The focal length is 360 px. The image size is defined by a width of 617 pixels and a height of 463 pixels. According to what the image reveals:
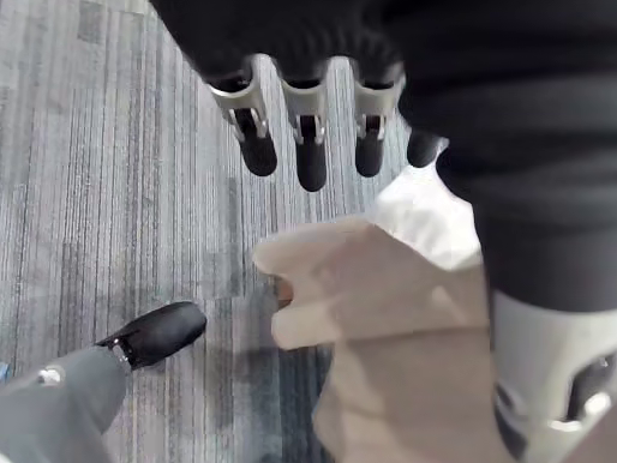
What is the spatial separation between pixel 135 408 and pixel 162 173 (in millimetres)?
359

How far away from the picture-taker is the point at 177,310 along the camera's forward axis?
1.803 ft

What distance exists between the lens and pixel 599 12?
3.7cm

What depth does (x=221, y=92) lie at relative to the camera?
12.4 centimetres

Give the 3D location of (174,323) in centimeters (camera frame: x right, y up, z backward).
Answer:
(-18.5, -12.8, -52.7)

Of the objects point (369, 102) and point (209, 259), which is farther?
point (209, 259)

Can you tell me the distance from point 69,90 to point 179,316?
40.0 cm

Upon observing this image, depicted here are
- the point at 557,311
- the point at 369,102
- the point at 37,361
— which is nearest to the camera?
the point at 557,311

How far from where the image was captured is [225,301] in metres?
0.611

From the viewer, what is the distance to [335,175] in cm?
72.5

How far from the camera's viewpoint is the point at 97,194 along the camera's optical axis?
59.2cm

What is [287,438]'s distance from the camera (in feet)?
1.940

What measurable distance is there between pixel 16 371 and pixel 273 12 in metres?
0.629

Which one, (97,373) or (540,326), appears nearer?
(540,326)

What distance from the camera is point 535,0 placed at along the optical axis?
0.130 feet

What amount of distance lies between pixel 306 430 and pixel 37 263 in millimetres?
473

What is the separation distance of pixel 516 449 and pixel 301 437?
0.598 meters

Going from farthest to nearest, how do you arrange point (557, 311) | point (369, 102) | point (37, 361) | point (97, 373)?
point (37, 361)
point (97, 373)
point (369, 102)
point (557, 311)

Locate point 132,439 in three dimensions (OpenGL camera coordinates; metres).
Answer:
(-0.246, -0.295, -0.540)

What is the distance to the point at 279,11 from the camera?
67mm

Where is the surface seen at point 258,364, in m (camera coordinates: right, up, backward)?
(-0.080, -0.218, -0.604)

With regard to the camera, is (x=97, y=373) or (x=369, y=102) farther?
(x=97, y=373)

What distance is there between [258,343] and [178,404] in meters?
0.141
